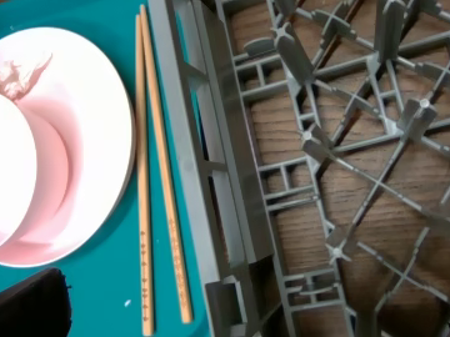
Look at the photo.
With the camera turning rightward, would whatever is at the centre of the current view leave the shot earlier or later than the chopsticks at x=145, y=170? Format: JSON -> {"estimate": "later"}
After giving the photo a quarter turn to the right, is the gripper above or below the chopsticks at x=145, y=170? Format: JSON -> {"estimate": "below"}
